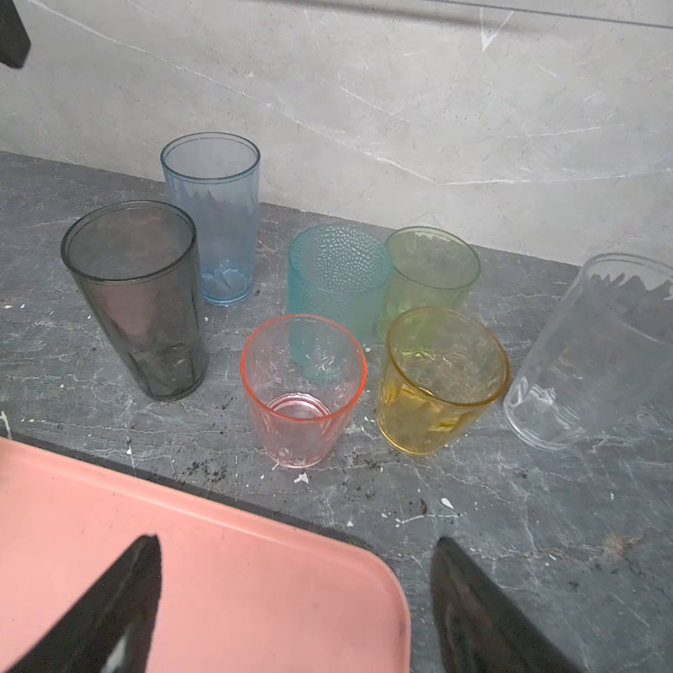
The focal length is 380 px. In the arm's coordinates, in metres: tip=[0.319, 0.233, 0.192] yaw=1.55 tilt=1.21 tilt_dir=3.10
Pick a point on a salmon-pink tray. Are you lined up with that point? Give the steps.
Salmon-pink tray: pixel (280, 599)
Going straight down, the gripper lands at: (276, 643)
Gap right in the picture: about 0.002 m
Gap up in the picture: about 0.022 m
Picture right, in the arm's axes = (cos(yaw), sin(yaw)) = (cos(1.55), sin(1.55)) = (0.021, 1.000)
Picture up, in the arm's axes = (-sin(yaw), cos(yaw)) = (-1.000, 0.021)
Move = gap right * picture right + gap up * picture up = 0.002 * (0.021, 1.000) + 0.022 * (-1.000, 0.021) = (-0.022, 0.002) m
Goal = tip + move = (0.319, 0.233) + (-0.022, 0.002) = (0.297, 0.235) m
Distance to move = sqrt((-0.022)^2 + 0.002^2) = 0.022 m
Lined up (within 0.02 m)? 0.022 >= 0.02, so no
